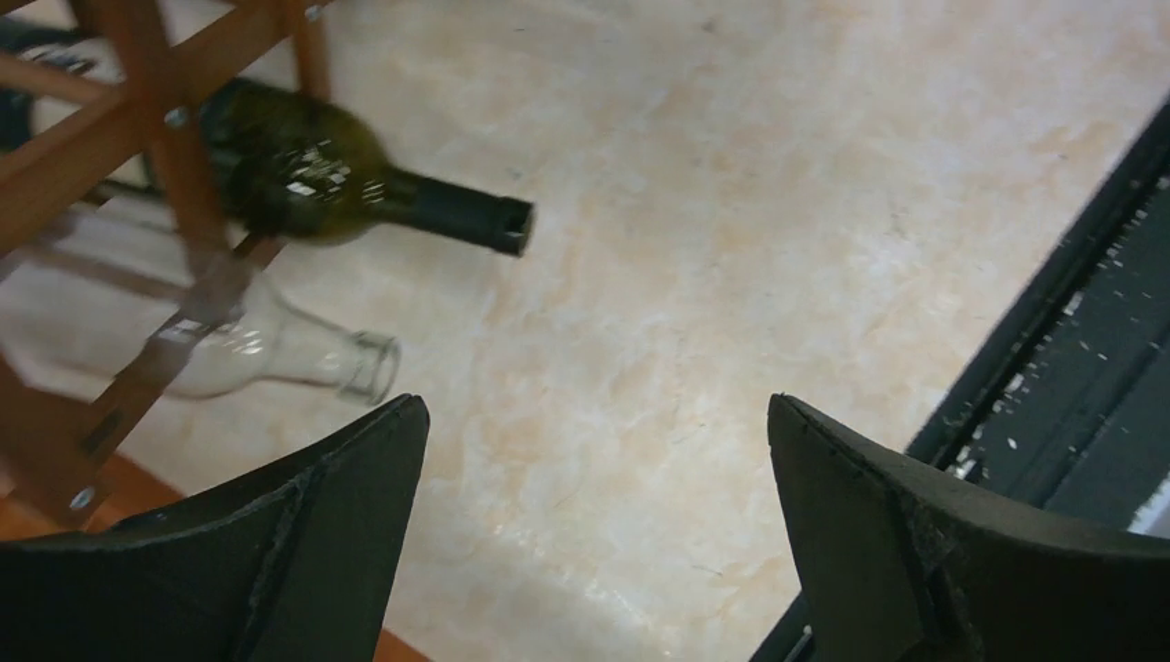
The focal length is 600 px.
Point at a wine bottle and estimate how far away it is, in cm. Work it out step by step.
Position in the image: (104, 297)
Edge pixels: (185, 396), (209, 249)
Span in the image = sqrt((209 - 185)^2 + (396 - 249)^2) = 149 px
True span ≈ 6.2 cm
Depth = focal length * true span / span in the image = 600 * 6.2 / 149 = 25.0 cm
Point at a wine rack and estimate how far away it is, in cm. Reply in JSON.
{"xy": [62, 433], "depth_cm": 21.3}
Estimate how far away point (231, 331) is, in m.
0.23
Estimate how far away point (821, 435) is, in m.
0.12
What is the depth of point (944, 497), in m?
0.08
